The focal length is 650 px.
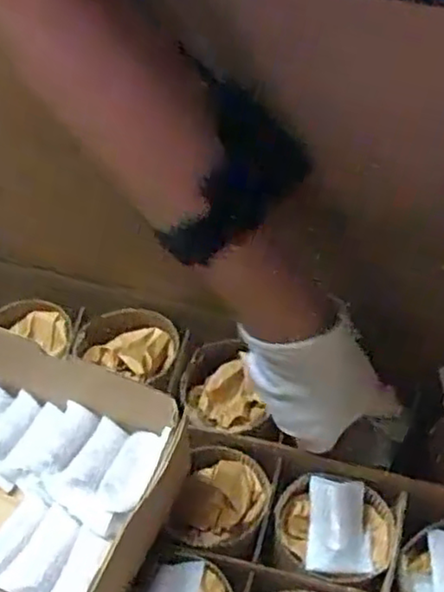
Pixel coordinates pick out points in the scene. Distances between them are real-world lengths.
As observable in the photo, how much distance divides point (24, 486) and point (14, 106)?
1.003ft

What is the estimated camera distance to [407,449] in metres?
0.483

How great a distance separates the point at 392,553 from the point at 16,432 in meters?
0.288

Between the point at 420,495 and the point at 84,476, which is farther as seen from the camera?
the point at 420,495

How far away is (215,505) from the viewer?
47.0 cm

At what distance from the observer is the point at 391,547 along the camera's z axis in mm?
450

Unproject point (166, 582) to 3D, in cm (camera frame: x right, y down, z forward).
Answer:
(-3.8, 19.5, 41.7)

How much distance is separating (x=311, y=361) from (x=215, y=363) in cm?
13.8

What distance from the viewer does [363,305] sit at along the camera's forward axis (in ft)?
1.369

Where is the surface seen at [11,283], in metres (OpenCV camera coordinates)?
(-0.190, -0.009, 0.605)

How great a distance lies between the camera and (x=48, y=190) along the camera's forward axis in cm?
59.6

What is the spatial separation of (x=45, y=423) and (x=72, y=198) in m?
0.218

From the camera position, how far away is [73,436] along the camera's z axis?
44.6 cm

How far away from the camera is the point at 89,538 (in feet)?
1.362

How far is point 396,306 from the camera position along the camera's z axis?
0.419 metres

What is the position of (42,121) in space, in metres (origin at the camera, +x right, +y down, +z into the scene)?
(-0.147, -0.135, 0.580)

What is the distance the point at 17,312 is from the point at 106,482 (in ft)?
0.748

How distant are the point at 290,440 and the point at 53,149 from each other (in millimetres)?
313

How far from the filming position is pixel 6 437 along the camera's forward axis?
462 mm
